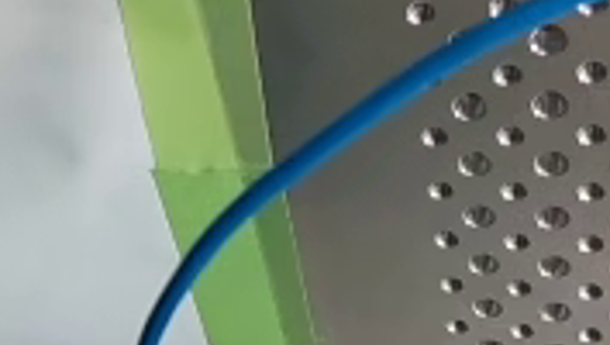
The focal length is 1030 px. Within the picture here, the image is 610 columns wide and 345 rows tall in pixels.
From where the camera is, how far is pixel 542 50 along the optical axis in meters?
0.279

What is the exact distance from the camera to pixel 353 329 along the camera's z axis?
369 mm

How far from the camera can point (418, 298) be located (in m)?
0.350

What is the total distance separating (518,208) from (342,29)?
3.01 inches

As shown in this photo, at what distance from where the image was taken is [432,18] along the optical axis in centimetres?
27.9

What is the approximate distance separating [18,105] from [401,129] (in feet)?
0.412

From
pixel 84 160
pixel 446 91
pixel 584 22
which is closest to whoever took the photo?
pixel 584 22

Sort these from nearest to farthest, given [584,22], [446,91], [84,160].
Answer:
[584,22] → [446,91] → [84,160]

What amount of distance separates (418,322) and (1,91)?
6.29 inches

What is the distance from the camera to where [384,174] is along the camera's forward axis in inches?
12.47

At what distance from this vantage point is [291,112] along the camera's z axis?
1.016 ft

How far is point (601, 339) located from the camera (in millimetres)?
344

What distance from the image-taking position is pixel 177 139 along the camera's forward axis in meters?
0.326

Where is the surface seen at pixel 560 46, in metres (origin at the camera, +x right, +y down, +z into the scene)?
(0.062, -0.031, 0.277)

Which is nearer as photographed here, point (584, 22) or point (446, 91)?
point (584, 22)

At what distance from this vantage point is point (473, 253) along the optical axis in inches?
13.02

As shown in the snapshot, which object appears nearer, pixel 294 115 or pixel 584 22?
pixel 584 22

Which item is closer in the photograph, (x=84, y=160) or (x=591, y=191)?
(x=591, y=191)

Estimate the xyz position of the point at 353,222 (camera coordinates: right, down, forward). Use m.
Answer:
(0.015, 0.016, 0.333)

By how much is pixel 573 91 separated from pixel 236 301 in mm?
144

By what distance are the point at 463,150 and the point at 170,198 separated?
97 millimetres

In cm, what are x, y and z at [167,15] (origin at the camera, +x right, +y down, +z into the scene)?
(-3.9, -4.4, 29.6)

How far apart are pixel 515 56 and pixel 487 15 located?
1.4cm
